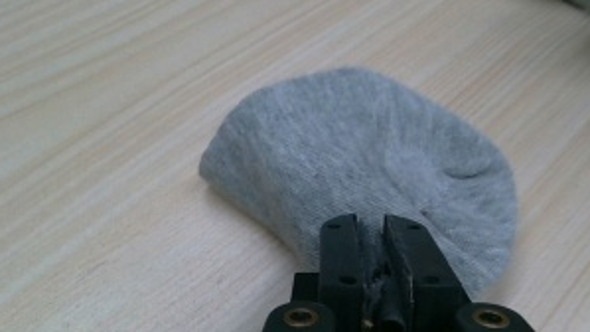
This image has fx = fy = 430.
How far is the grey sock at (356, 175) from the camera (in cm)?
10.4
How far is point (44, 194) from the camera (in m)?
0.133
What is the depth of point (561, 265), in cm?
12.9
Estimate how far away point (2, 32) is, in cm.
16.8
